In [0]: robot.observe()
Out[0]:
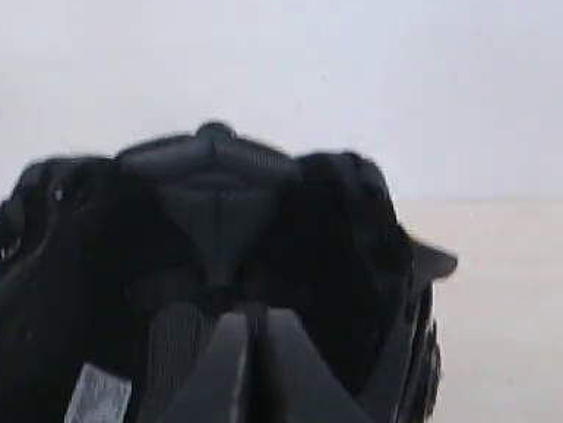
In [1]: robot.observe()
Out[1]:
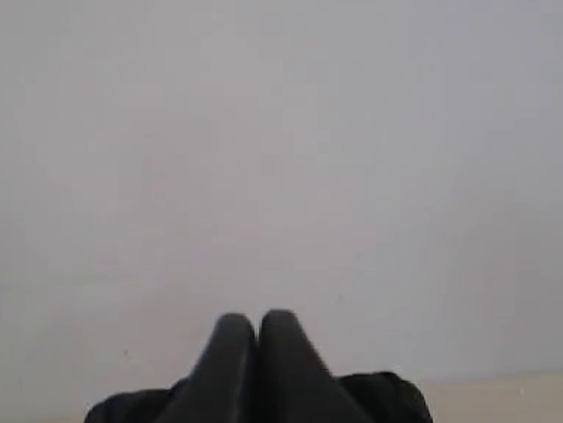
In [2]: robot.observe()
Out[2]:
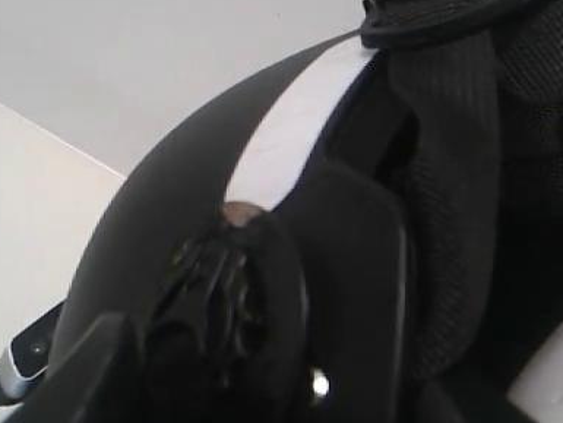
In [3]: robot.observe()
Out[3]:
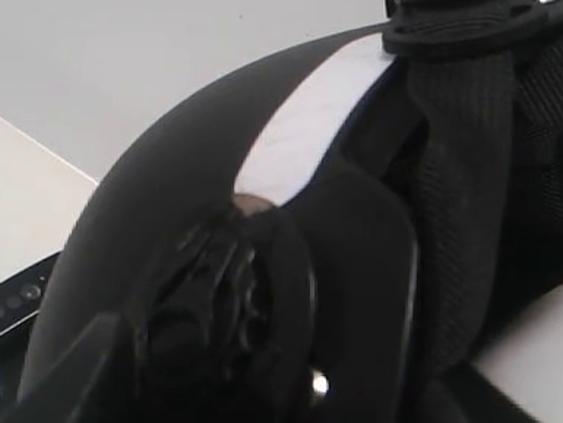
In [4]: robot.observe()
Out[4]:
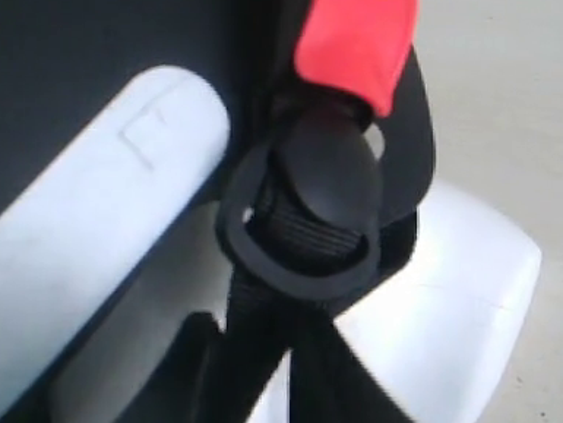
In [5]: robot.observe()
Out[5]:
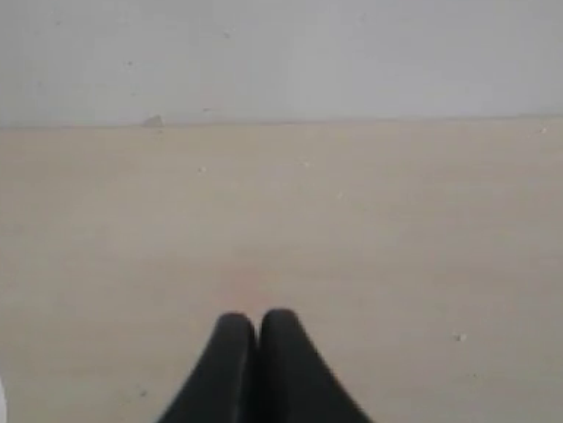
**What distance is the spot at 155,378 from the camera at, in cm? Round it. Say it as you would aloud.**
Forty-two centimetres

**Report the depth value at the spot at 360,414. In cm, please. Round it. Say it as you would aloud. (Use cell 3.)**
Eight centimetres

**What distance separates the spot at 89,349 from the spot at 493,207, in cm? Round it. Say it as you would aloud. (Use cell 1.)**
Forty-three centimetres

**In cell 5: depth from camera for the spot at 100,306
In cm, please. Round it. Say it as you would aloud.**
Forty-eight centimetres

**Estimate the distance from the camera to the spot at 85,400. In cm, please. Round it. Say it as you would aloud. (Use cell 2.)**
Nine centimetres

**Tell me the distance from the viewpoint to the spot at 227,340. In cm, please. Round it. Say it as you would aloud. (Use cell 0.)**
Ten centimetres

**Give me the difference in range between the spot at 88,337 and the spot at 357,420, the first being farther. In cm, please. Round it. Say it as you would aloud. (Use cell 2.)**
Two centimetres

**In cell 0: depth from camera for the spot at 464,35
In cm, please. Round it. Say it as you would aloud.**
Fifty-eight centimetres

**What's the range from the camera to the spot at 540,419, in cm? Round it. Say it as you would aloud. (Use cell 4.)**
Forty centimetres

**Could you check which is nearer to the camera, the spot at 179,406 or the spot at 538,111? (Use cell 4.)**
The spot at 179,406

